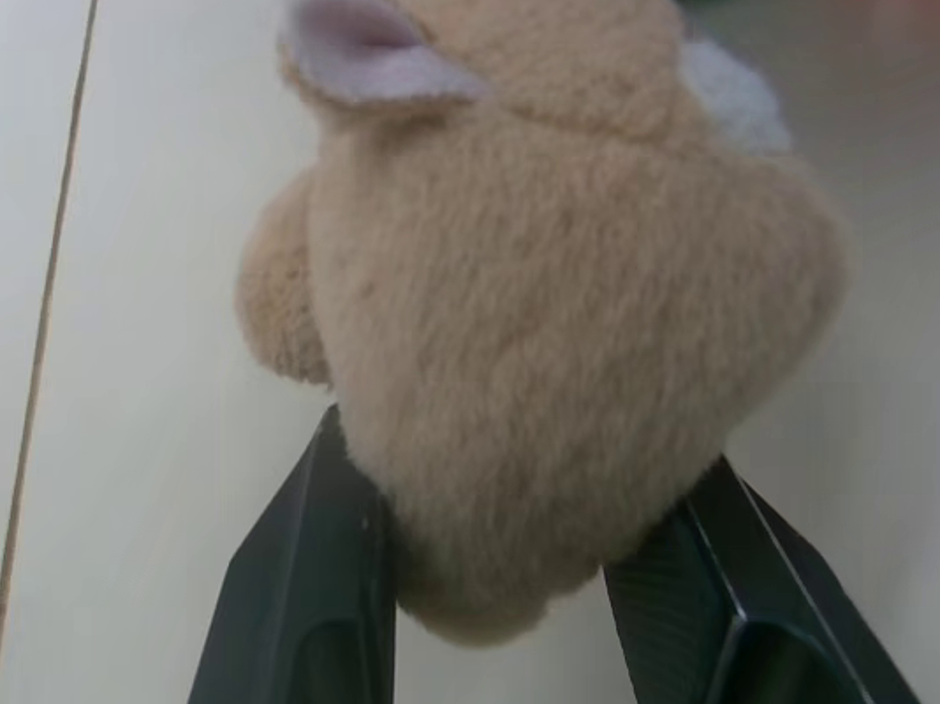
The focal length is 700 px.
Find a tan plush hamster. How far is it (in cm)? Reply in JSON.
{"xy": [553, 284], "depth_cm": 6.0}
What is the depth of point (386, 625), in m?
0.07
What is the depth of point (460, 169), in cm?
6.4
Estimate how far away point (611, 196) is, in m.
0.06
